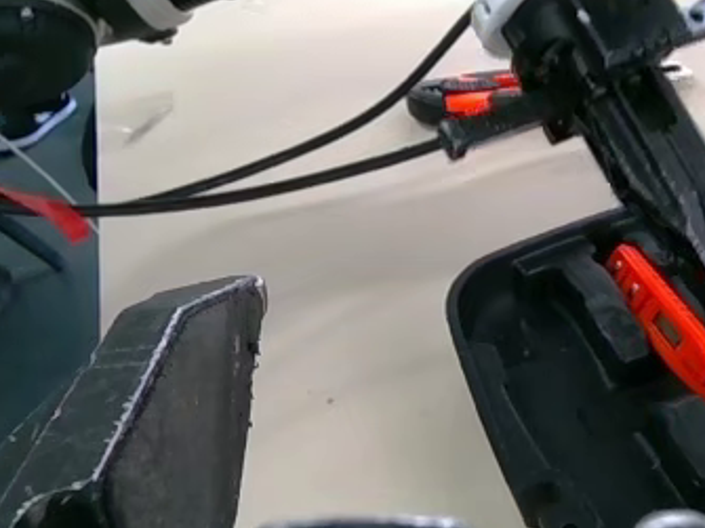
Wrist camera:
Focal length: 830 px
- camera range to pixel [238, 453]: 9.5 cm
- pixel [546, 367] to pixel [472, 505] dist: 5.8 cm
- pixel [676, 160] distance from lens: 26.4 cm
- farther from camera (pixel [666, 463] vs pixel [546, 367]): Pixel [546, 367]
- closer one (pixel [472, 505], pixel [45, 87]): Pixel [472, 505]
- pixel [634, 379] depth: 27.8 cm
